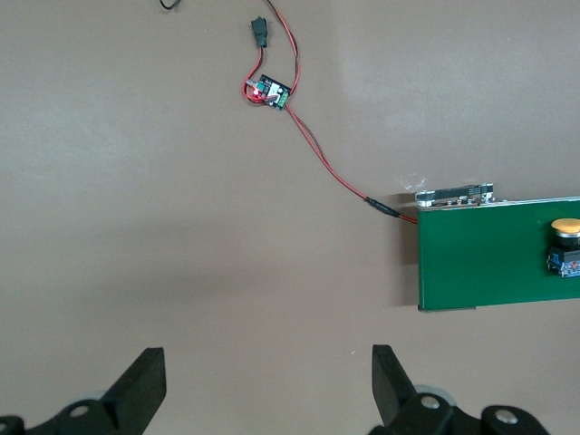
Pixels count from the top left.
Please find the distance between the small circuit board located at (275, 92) and the gripper's fingertips. Answer: I'd put it at 0.434 meters.
